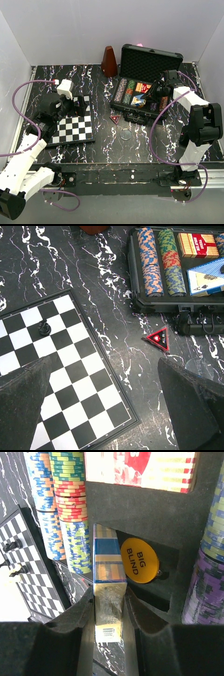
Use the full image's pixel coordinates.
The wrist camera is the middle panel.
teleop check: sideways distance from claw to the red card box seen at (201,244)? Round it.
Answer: 23 centimeters to the right.
